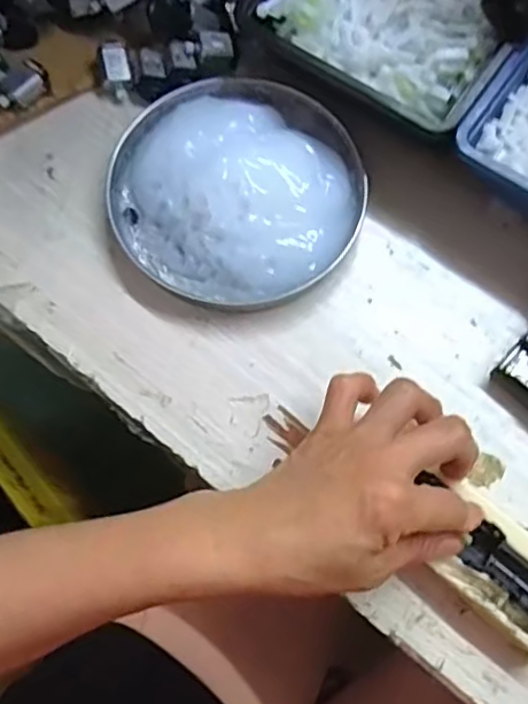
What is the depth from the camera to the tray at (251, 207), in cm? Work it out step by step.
Edges: (104, 192), (367, 192)
Physical size parallel to the image plane: about 15.2 cm
Apparent size = 367 - 104 = 263 px
Focal length: about 670 px
Depth = focal length * physical size / apparent size = 670 * 15.2 / 263 = 38.7 cm
